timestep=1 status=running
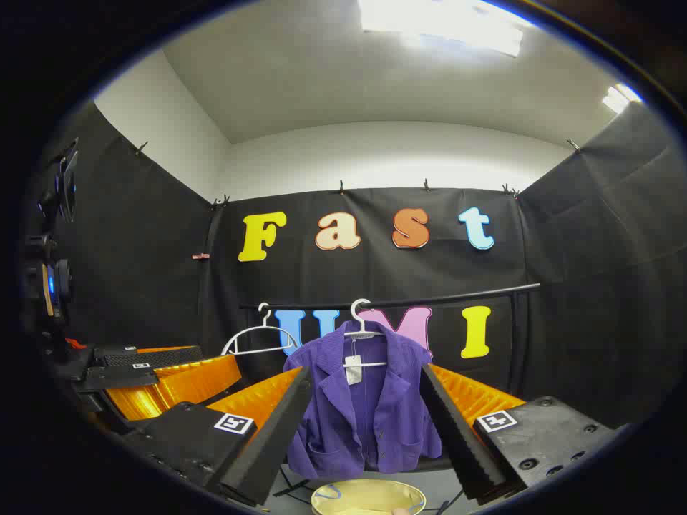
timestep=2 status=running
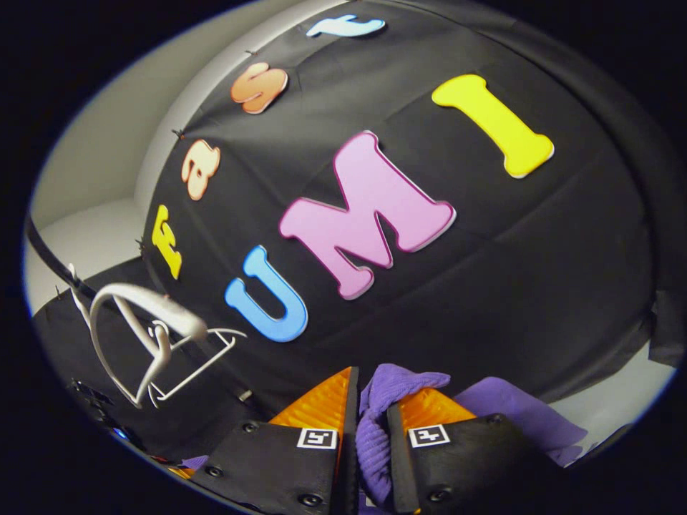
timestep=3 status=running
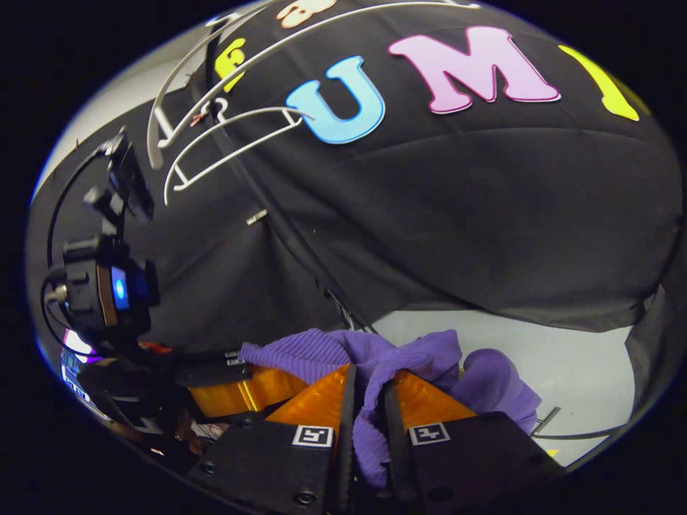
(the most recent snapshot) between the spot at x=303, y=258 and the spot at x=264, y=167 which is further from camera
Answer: The spot at x=303, y=258 is deeper.
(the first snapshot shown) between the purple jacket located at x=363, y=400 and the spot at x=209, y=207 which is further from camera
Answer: The spot at x=209, y=207 is more distant.
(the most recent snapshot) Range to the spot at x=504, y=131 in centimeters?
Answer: I'd estimate 34.5cm.
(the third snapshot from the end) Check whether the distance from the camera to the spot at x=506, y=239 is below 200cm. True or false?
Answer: true
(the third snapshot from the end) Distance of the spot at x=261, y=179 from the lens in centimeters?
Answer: It's about 187.5cm away.
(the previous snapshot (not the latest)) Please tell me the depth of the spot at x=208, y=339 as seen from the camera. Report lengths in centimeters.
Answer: Close to 88.4cm.
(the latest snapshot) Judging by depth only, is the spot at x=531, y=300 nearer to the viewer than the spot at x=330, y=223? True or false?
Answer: true
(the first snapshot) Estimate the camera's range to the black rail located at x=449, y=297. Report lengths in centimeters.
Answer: Somewhere near 44.1cm.
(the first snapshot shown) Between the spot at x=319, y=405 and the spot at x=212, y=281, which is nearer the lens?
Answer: That's the spot at x=319, y=405.
